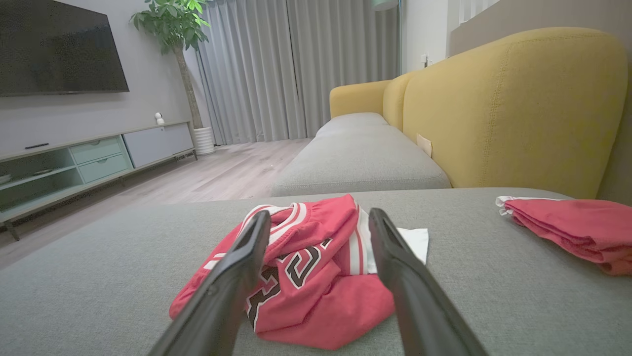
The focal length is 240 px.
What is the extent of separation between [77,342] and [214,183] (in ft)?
6.469

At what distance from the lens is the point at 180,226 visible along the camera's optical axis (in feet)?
1.462

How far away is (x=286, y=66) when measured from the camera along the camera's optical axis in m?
3.634

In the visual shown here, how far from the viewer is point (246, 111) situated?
13.076ft

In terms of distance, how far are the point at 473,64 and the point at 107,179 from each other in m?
2.608

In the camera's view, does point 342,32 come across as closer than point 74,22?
No

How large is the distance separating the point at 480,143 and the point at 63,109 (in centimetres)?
302.2

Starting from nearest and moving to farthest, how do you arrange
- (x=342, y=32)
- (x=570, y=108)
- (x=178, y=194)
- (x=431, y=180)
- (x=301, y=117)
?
(x=570, y=108)
(x=431, y=180)
(x=178, y=194)
(x=342, y=32)
(x=301, y=117)

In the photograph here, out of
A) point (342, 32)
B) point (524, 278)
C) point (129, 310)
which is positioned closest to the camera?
point (524, 278)

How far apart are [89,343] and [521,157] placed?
32.32 inches

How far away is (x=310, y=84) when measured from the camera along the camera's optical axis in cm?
369.2

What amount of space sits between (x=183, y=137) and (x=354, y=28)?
2704mm

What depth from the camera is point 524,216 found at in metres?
0.308

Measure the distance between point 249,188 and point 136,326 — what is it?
1.646 m

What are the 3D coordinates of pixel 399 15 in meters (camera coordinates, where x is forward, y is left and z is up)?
(3.190, -1.112, 2.443)

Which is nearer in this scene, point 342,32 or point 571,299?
point 571,299

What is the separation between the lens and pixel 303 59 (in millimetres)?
3572

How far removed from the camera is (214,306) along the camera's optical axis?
0.065 metres

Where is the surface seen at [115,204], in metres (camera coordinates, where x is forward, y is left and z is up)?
(1.852, 1.560, -0.055)

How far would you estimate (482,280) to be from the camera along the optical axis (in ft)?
0.822

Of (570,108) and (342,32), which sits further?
(342,32)

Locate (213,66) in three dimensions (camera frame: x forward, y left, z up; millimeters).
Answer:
(3788, 1618, 2054)

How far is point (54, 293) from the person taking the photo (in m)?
0.313
